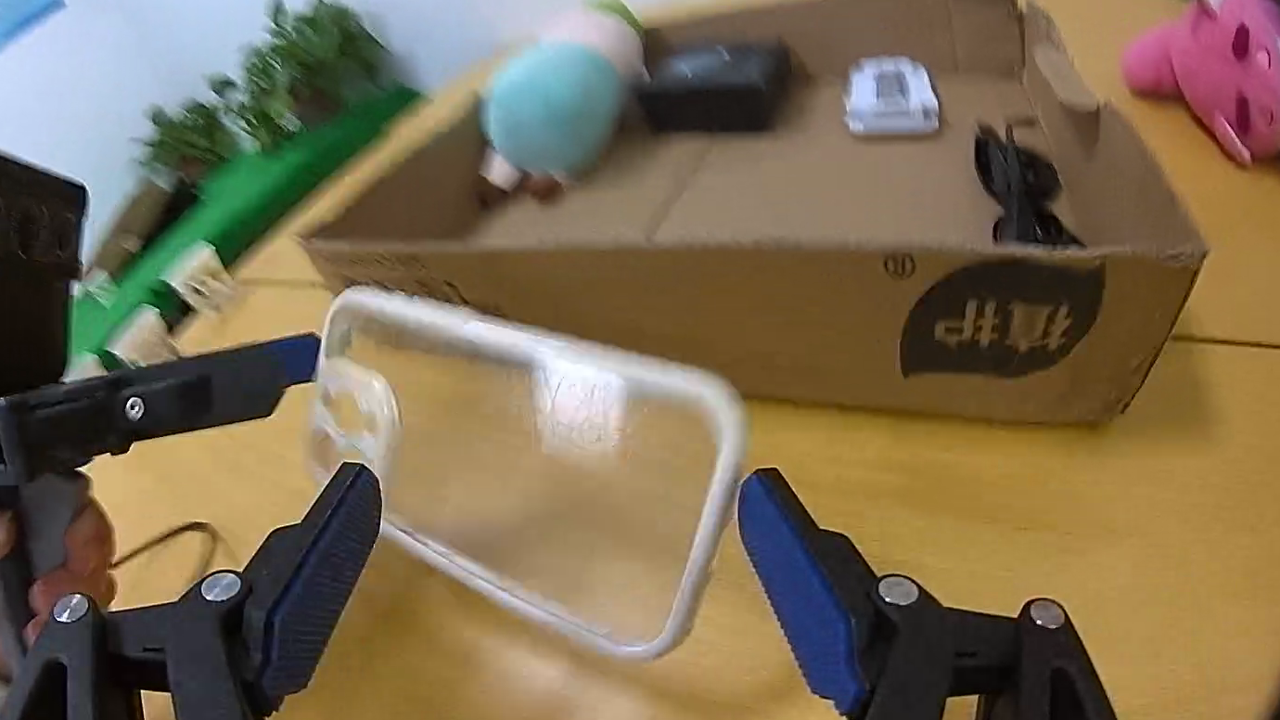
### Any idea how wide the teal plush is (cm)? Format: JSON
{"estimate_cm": 9.8}

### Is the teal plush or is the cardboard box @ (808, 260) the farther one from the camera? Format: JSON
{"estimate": "teal plush"}

